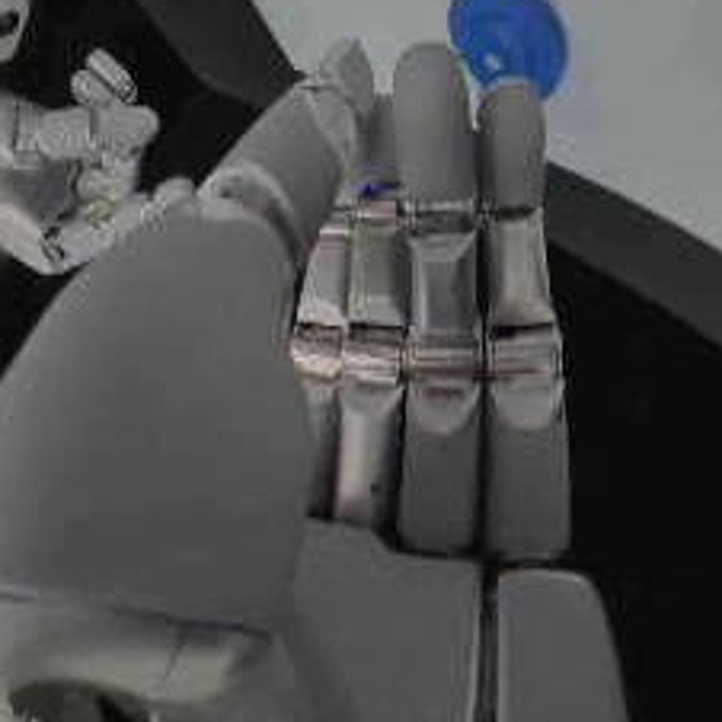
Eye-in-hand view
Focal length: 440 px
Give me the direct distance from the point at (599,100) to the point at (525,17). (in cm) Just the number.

6

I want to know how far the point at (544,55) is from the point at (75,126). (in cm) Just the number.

24

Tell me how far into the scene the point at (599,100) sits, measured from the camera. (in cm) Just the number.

20

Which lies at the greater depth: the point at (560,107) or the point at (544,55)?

point at (560,107)

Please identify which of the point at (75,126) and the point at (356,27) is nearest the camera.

point at (75,126)

